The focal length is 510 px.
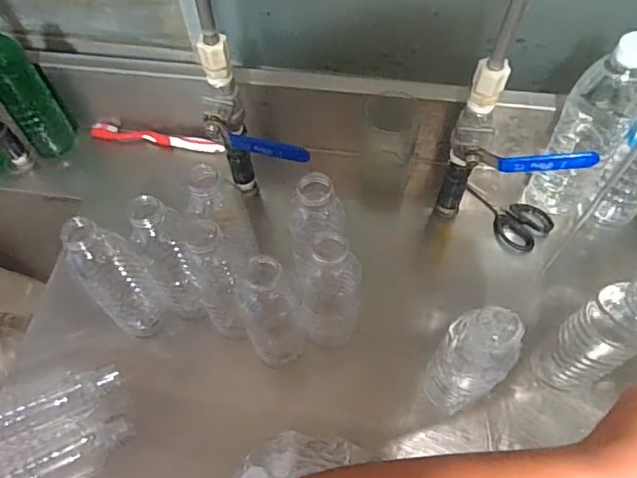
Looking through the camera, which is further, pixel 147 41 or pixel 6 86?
pixel 147 41

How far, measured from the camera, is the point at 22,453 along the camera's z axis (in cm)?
46.9

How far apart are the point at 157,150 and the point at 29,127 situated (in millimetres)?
163

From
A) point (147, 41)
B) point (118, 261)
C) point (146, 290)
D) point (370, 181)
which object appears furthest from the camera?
point (147, 41)

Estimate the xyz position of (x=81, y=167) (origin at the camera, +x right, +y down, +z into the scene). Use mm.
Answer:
(-341, -100, 743)

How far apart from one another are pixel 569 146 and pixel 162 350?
492 mm

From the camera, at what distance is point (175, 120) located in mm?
768

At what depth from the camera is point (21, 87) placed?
0.632m

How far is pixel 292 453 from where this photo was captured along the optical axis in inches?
18.77

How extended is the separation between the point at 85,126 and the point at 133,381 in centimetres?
37.7

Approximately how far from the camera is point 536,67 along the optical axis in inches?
24.69

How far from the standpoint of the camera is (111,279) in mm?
526

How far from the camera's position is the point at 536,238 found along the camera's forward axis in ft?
1.977

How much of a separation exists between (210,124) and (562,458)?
0.421m

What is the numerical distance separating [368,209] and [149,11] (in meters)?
0.401

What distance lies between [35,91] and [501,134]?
56.6 centimetres

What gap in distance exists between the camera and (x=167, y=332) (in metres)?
0.571

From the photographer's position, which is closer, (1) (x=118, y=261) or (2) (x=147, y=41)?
(1) (x=118, y=261)

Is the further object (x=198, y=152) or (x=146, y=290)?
(x=198, y=152)

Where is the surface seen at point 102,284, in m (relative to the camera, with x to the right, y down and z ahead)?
(-0.223, 0.048, 0.517)

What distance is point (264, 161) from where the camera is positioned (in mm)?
691

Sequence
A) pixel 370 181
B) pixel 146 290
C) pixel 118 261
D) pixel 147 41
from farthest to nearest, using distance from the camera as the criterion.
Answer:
pixel 147 41
pixel 370 181
pixel 146 290
pixel 118 261

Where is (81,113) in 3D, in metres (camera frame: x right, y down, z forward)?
(-0.321, -0.166, 0.708)
